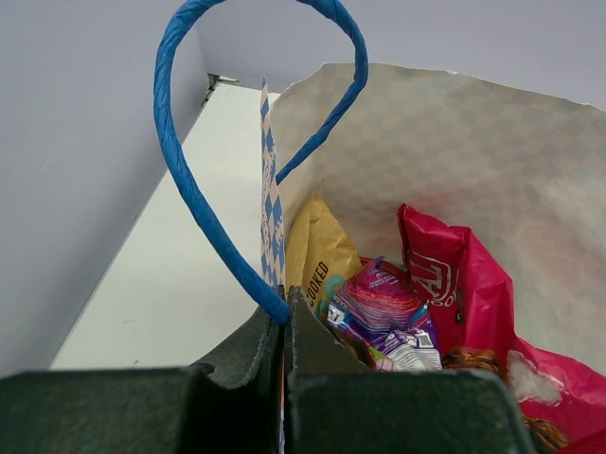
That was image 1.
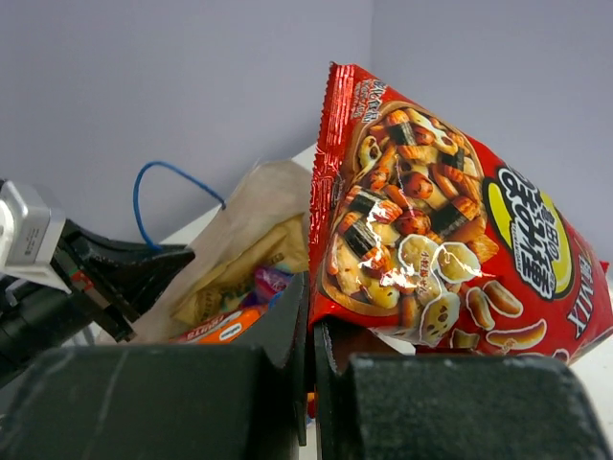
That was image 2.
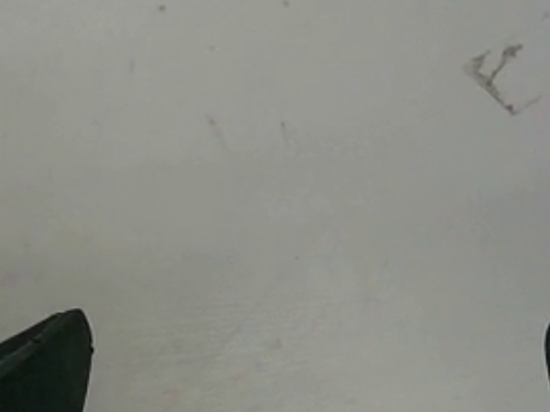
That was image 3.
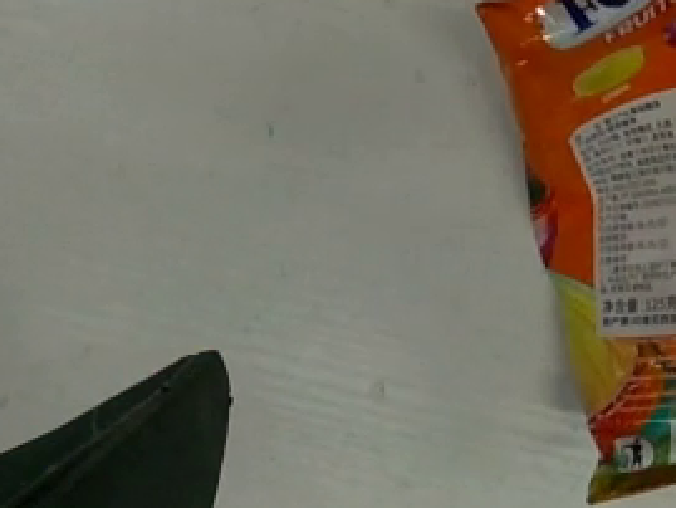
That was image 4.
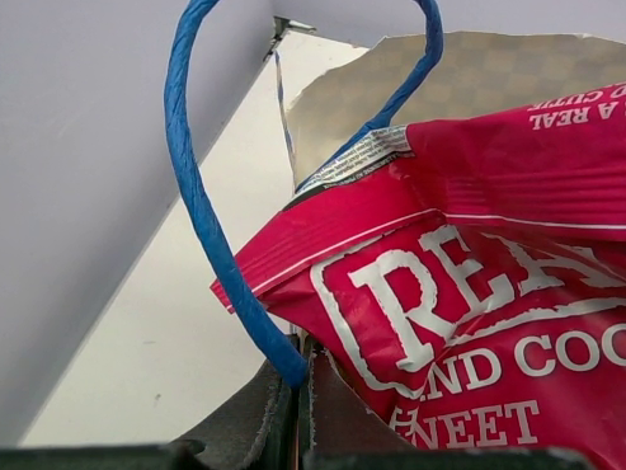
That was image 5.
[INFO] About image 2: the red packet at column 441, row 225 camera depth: 10.5 cm.
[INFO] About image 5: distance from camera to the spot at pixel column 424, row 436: 12.7 cm.
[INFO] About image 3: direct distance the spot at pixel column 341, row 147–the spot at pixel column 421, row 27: 9.6 cm.
